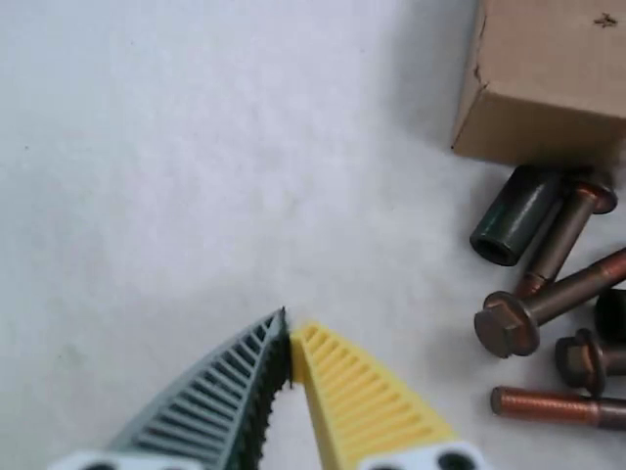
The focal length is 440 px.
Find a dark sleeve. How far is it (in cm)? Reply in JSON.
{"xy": [515, 215], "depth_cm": 15.9}
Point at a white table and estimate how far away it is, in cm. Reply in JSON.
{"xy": [196, 147], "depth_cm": 19.0}
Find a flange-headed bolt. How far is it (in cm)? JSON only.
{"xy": [510, 322], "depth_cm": 13.9}
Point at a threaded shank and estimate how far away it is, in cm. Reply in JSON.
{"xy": [554, 405], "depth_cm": 14.2}
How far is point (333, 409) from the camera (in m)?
0.10
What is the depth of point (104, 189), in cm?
18.4
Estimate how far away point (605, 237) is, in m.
0.17
